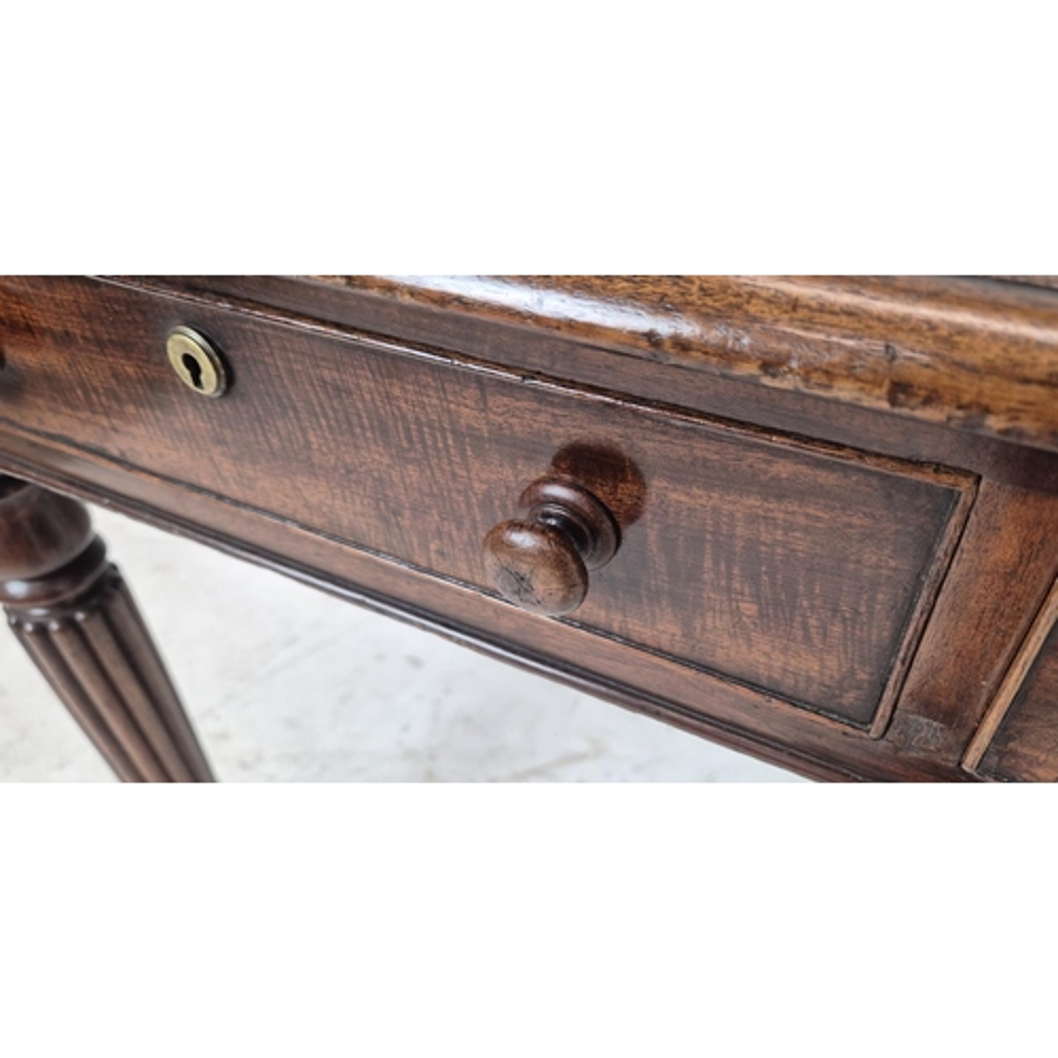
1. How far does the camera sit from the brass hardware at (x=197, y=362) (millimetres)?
565 mm.
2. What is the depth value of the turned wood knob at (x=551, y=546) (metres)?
0.487 m.
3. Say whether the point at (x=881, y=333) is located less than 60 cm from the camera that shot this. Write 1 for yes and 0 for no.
1
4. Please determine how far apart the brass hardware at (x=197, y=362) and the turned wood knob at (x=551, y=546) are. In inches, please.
6.5 in.
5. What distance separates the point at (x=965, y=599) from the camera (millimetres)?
466 mm.
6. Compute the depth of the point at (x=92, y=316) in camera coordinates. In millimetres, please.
584 mm.
